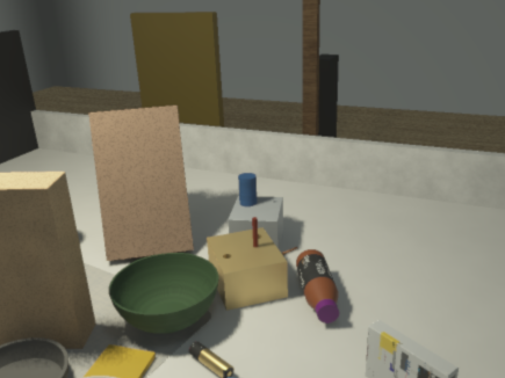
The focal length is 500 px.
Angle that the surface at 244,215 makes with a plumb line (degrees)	88
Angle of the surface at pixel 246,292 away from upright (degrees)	0
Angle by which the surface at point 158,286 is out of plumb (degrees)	42
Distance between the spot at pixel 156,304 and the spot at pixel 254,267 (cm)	15.6
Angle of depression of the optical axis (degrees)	23
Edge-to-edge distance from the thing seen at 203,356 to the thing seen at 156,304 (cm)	2.6
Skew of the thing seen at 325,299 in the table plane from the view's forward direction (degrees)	3
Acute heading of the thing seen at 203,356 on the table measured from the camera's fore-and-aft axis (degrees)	44
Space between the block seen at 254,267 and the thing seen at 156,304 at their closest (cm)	0.6
